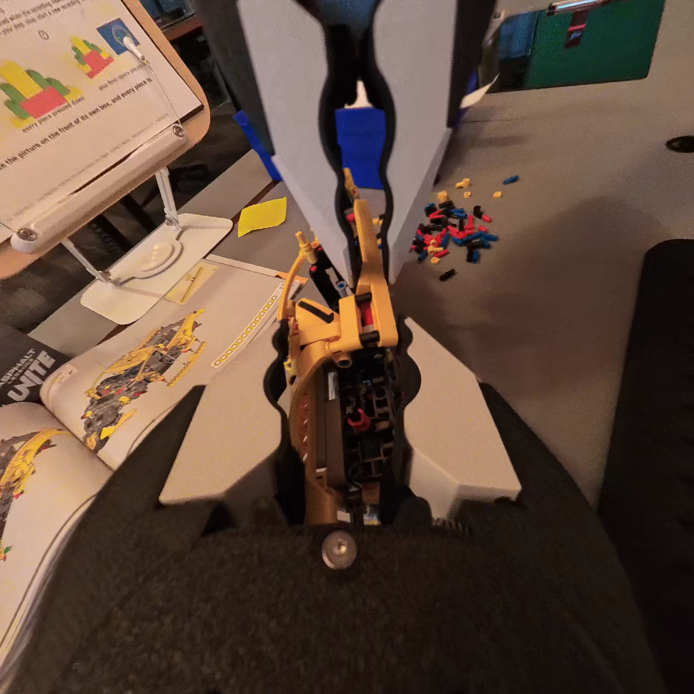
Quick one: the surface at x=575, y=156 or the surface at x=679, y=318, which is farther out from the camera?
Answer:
The surface at x=575, y=156
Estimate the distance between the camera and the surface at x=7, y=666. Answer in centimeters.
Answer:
19.6cm
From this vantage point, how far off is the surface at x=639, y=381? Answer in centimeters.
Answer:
18.8cm
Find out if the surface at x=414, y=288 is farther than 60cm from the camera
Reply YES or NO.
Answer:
NO
